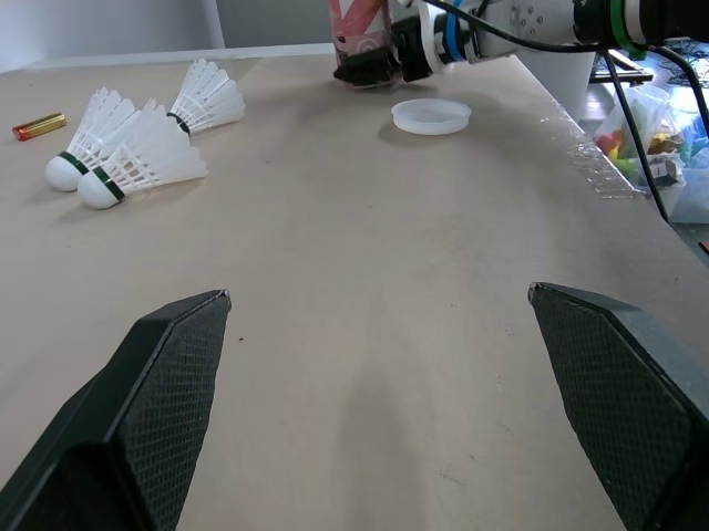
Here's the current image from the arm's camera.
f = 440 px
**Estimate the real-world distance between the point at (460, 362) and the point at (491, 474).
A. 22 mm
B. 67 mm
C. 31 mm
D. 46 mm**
D.

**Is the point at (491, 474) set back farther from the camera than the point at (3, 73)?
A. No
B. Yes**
A.

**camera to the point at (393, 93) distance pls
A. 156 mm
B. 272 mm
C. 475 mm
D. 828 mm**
C.

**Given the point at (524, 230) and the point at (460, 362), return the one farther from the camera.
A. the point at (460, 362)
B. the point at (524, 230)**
B.

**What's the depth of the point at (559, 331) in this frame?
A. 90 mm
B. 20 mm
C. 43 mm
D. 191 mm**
A.

